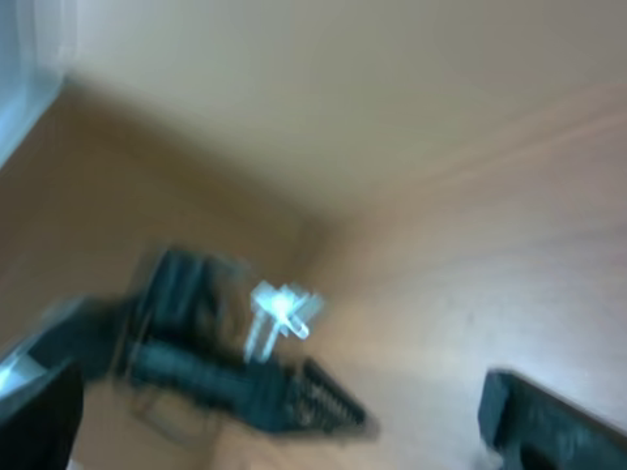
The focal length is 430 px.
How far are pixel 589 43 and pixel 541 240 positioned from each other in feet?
0.79

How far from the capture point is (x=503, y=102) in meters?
0.63

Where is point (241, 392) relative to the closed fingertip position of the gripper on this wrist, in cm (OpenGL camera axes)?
(-5.1, -8.9, -23.6)

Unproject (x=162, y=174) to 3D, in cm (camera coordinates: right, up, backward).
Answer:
(-38.1, 15.3, -104.6)

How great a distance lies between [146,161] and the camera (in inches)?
40.76

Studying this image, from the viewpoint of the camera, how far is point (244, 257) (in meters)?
1.11

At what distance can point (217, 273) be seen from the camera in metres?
0.38

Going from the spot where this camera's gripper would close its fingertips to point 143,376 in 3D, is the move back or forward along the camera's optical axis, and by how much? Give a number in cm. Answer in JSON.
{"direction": "forward", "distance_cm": 24.5}

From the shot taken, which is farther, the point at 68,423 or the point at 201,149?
the point at 201,149

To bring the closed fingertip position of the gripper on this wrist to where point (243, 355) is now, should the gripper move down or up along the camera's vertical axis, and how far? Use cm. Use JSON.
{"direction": "down", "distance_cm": 6.9}

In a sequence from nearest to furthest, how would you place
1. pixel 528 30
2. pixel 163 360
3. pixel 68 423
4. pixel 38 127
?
pixel 68 423, pixel 163 360, pixel 528 30, pixel 38 127

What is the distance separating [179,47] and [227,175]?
40.7 cm

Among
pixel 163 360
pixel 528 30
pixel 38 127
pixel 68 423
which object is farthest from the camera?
pixel 38 127

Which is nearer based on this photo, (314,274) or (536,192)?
(536,192)

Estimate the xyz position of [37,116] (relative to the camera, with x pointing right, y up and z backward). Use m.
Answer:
(-0.639, 0.274, -0.936)

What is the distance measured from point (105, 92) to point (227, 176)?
13.90 inches

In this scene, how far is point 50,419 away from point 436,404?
0.49 metres

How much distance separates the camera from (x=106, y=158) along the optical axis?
993 millimetres

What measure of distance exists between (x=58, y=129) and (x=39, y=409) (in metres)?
1.07

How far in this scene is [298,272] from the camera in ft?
3.42

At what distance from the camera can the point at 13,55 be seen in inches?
35.31

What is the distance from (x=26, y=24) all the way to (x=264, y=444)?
971 millimetres

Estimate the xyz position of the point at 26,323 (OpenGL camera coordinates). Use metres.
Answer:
(-0.613, -0.189, -0.864)

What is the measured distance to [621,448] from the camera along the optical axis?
0.06 metres

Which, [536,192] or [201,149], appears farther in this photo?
[201,149]

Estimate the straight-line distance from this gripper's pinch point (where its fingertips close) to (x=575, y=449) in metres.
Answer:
0.05

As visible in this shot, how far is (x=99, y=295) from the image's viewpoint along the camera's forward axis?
3.069ft
